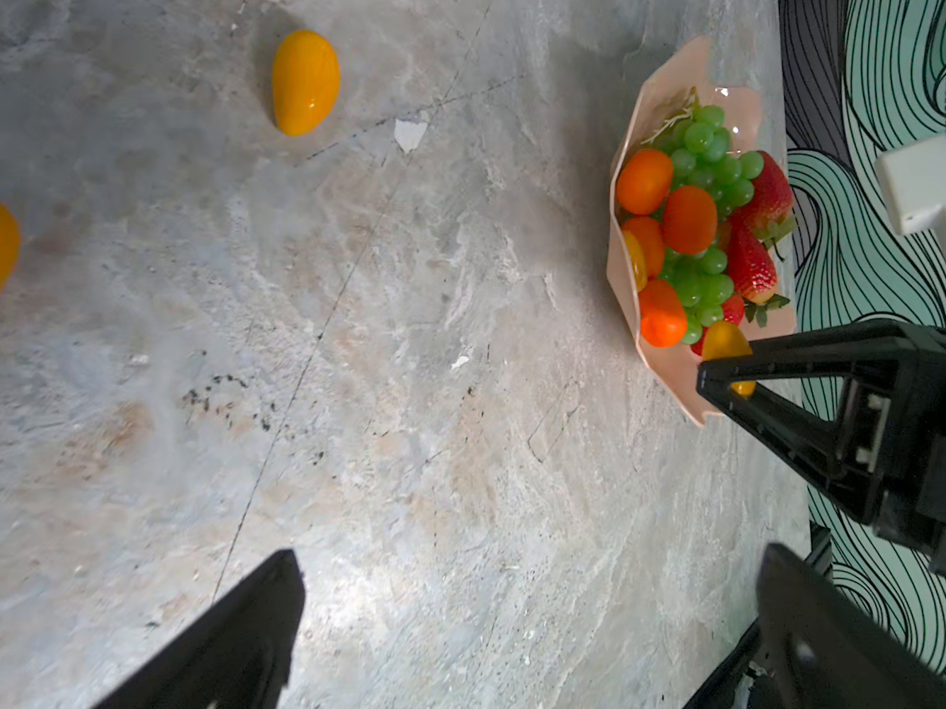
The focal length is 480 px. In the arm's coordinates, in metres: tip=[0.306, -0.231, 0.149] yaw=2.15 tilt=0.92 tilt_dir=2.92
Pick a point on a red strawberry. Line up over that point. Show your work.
Red strawberry: pixel (752, 270)
Going straight down, the gripper lands at: (297, 456)
Offset right in the image ~ 0.283 m
Offset up in the image ~ 0.095 m
Image right, in the arm's axes = (cos(yaw), sin(yaw)) = (cos(2.15), sin(2.15)) = (-0.547, 0.837)
Image up, in the arm's axes = (-sin(yaw), cos(yaw)) = (-0.837, -0.547)
Move = offset right * image right + offset up * image up = 0.283 * (-0.547, 0.837) + 0.095 * (-0.837, -0.547) = (-0.234, 0.185) m
Target = tip + move = (0.306, -0.231) + (-0.234, 0.185) = (0.072, -0.046) m
Distance to move = sqrt((-0.234)**2 + 0.185**2) = 0.298 m
Lined up already (within 0.02 m)? 0.298 >= 0.02, so no
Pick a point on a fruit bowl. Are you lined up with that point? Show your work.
Fruit bowl: pixel (681, 78)
Going straight down, the gripper lands at: (297, 456)
Offset right in the image ~ 0.219 m
Offset up in the image ~ 0.215 m
Image right, in the arm's axes = (cos(yaw), sin(yaw)) = (cos(2.15), sin(2.15)) = (-0.547, 0.837)
Image up, in the arm's axes = (-sin(yaw), cos(yaw)) = (-0.837, -0.547)
Move = offset right * image right + offset up * image up = 0.219 * (-0.547, 0.837) + 0.215 * (-0.837, -0.547) = (-0.300, 0.066) m
Target = tip + move = (0.306, -0.231) + (-0.300, 0.066) = (0.006, -0.165) m
Distance to move = sqrt((-0.300)**2 + 0.066**2) = 0.307 m
Lined up (within 0.02 m)? 0.307 >= 0.02, so no
